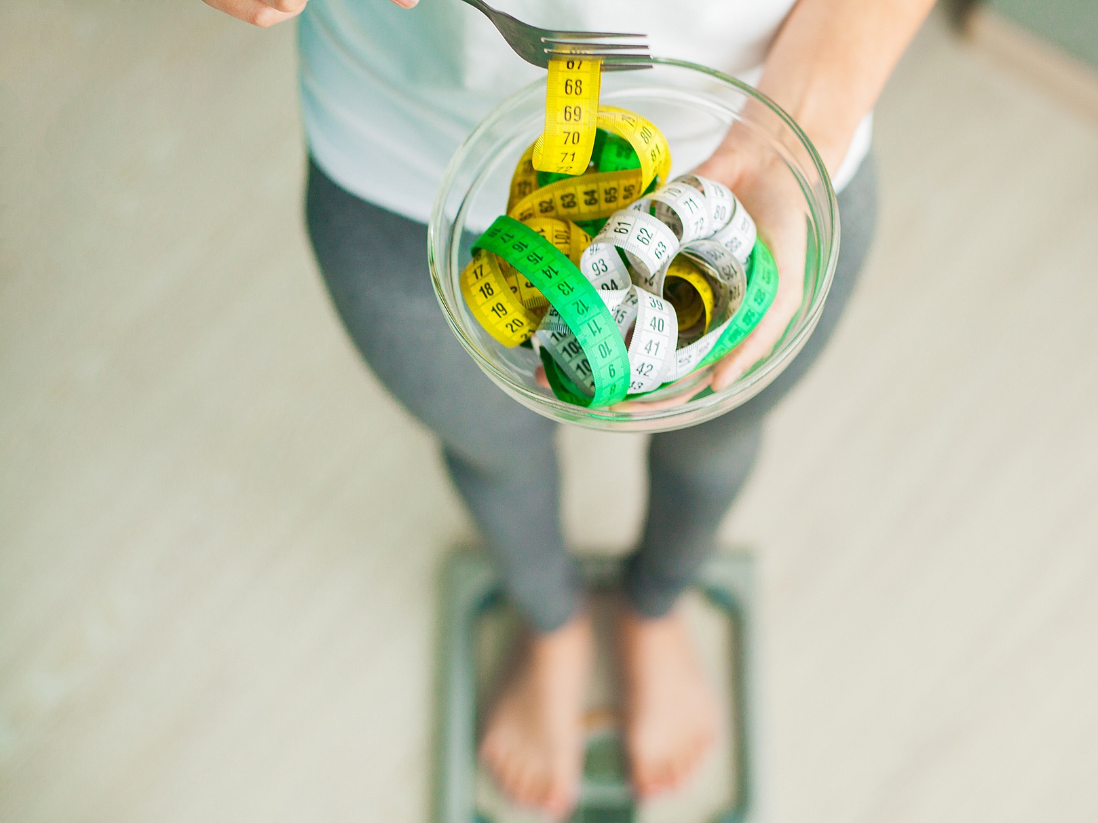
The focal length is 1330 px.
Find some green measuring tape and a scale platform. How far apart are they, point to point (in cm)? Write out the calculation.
Green measuring tape: at (729, 334), depth ≈ 65.7 cm
Scale platform: at (607, 800), depth ≈ 115.8 cm
Gap across the image ≈ 37.1 cm
Depth gap = 115.8 - 65.7 = 50.1 cm
Straight-line distance = sqrt(gap across the image^2 + depth gap^2) = sqrt(37.1^2 + 50.1^2) = 62.3 cm
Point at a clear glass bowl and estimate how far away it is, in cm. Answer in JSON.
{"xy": [689, 138], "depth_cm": 74.1}
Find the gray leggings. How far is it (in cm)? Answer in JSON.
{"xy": [518, 435], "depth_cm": 82.8}
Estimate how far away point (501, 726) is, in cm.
116.2
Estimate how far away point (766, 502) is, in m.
1.267
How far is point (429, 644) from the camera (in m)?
1.206
